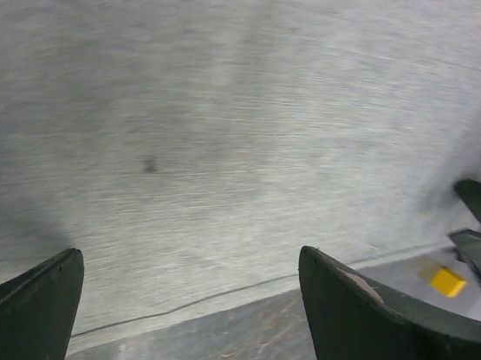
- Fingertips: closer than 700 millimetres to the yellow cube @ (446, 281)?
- yes
